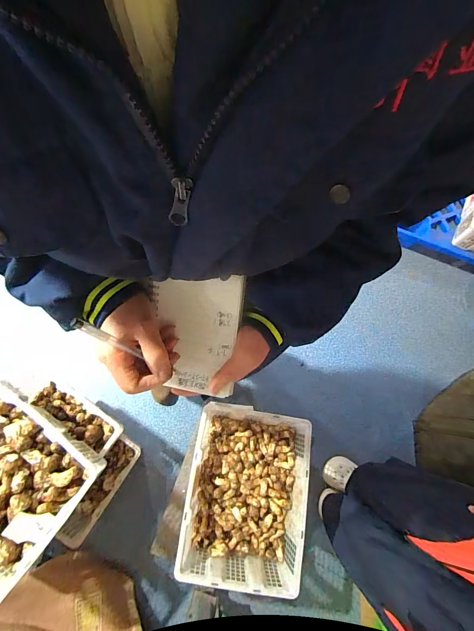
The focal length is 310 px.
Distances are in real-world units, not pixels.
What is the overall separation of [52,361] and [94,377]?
0.203 m

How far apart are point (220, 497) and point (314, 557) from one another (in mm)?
470

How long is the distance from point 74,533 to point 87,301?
102.6 cm

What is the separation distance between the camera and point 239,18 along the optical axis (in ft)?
0.388

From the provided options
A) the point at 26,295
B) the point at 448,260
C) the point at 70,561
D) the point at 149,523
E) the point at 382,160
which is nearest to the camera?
the point at 382,160

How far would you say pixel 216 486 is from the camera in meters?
0.995

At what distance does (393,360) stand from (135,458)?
111.4cm

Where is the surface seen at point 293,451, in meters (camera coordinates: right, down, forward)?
(0.187, 0.450, 1.030)

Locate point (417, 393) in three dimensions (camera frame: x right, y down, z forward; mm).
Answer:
(758, 328, 1303)

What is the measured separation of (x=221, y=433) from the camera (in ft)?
3.579

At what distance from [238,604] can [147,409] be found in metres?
0.745

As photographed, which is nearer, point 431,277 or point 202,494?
point 202,494

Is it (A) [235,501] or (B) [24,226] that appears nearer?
(B) [24,226]

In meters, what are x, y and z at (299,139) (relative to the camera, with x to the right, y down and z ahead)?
(0.029, -0.082, 0.145)

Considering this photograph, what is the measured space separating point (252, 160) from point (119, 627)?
1.322 m

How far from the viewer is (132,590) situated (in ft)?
3.401

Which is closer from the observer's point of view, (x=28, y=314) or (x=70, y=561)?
(x=70, y=561)

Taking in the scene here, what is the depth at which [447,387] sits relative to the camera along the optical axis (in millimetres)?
1273

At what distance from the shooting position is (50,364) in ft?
4.254

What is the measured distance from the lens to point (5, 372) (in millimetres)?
1241

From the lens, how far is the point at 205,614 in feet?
2.956

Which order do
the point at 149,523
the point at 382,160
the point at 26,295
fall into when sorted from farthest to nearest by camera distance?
the point at 149,523 → the point at 26,295 → the point at 382,160

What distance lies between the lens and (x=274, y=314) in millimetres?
362
